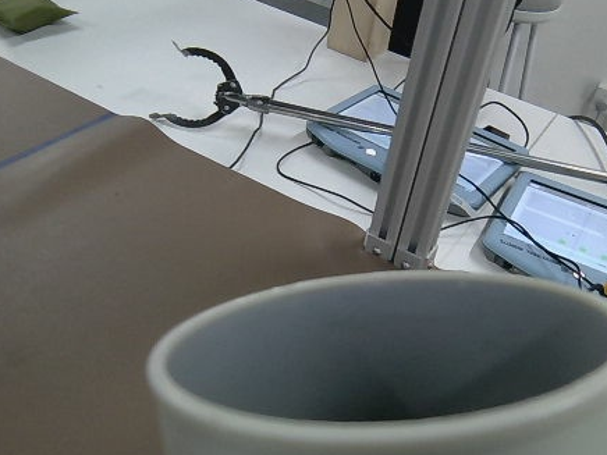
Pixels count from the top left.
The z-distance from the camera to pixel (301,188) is 90.4 centimetres.
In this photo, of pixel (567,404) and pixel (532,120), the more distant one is pixel (532,120).
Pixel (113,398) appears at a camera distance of 48.4 centimetres.
